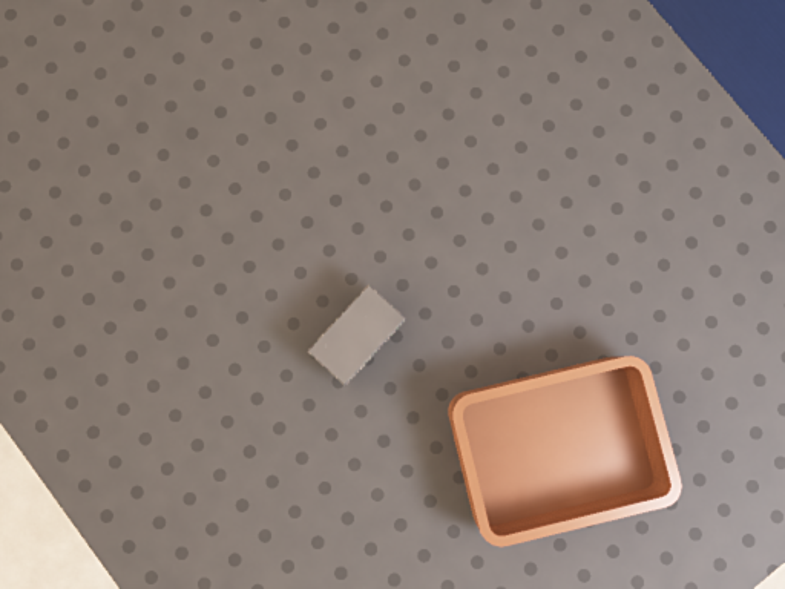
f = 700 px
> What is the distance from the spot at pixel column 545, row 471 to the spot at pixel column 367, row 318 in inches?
7.3 inches.
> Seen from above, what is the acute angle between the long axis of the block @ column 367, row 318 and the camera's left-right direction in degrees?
48 deg.
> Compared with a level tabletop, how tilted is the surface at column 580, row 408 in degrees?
0 deg.
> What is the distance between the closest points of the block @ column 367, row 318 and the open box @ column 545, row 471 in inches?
2.8 inches.
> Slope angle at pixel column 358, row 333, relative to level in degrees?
0 deg.
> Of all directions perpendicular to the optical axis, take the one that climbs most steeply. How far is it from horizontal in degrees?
6 deg.
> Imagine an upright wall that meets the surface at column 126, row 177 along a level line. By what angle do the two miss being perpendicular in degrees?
0 deg.
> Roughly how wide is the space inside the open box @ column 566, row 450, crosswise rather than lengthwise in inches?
3.9 inches.
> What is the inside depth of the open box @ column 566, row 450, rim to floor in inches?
1.4 inches.
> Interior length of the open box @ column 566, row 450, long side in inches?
5.5 inches.
